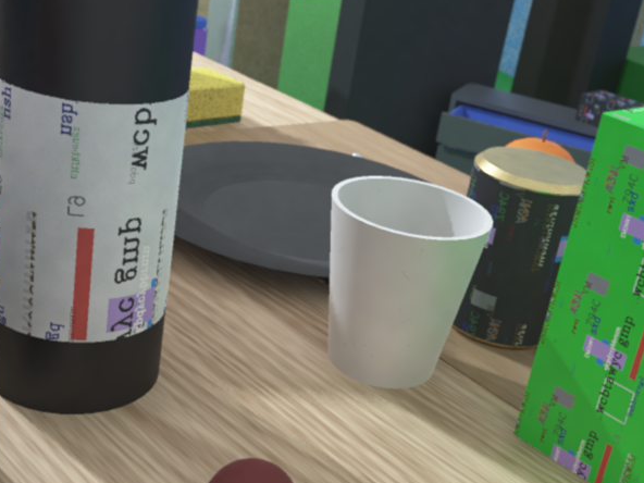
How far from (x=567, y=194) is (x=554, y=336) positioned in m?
0.109

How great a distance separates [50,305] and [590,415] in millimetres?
262

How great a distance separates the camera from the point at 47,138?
1.385ft

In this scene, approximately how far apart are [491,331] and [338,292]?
116 millimetres

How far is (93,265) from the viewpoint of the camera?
44.7 centimetres

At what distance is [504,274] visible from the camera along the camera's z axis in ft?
1.912

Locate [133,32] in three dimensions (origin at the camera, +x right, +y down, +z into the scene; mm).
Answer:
(-78, -86, 410)

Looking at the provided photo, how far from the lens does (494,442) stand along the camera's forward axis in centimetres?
51.0

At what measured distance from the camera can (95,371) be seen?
1.543 feet

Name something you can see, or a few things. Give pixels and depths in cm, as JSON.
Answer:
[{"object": "can", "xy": [518, 244], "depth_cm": 57.4}, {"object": "cup", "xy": [398, 275], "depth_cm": 50.6}]

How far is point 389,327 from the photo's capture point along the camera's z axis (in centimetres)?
52.3

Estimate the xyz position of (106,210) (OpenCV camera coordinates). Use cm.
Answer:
(-9.5, -1.4, 43.8)

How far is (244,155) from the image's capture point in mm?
823

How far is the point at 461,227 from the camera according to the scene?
0.561 metres
